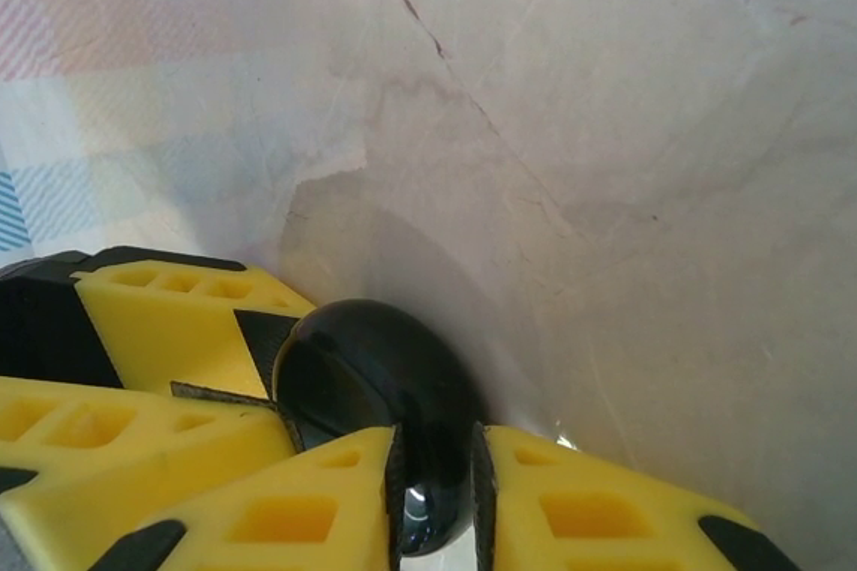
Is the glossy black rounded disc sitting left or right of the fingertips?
Left
